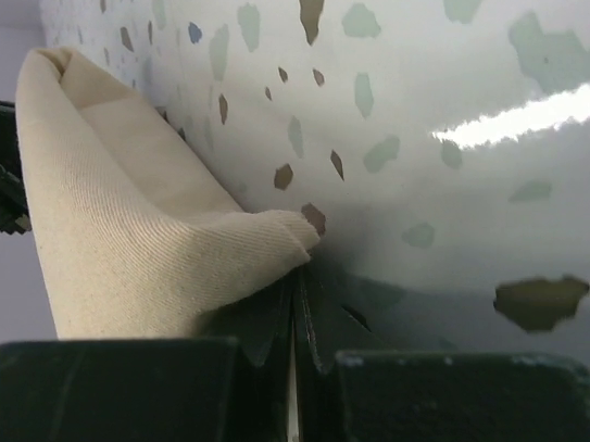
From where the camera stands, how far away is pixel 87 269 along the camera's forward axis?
0.12 meters

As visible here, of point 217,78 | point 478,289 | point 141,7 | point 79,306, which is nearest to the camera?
point 478,289

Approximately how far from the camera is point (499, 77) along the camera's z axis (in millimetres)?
81

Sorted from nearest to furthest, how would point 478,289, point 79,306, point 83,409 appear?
1. point 83,409
2. point 478,289
3. point 79,306

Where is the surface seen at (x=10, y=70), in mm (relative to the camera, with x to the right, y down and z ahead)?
(-496, -263, 735)

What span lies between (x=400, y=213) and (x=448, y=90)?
32 millimetres

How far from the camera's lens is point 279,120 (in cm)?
14.9

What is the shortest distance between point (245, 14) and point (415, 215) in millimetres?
102

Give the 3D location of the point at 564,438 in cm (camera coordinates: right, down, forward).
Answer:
(1.9, 1.5, 3.0)

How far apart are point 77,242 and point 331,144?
0.258 feet

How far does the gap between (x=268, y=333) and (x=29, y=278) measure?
0.79m

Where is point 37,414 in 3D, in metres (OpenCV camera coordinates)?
(-0.019, 0.014, 0.031)

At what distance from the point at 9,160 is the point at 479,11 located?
0.25 metres

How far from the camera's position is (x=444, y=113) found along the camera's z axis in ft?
0.30

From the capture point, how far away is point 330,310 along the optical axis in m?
0.10

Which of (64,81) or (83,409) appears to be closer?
(83,409)

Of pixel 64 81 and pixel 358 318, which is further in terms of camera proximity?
pixel 64 81

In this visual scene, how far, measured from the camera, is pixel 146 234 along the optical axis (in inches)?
4.18

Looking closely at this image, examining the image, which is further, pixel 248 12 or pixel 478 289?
pixel 248 12

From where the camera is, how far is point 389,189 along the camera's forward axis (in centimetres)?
11.1

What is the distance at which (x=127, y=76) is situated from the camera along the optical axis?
0.30 meters

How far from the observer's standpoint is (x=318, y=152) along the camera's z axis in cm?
13.3

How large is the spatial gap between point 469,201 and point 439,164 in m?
0.01
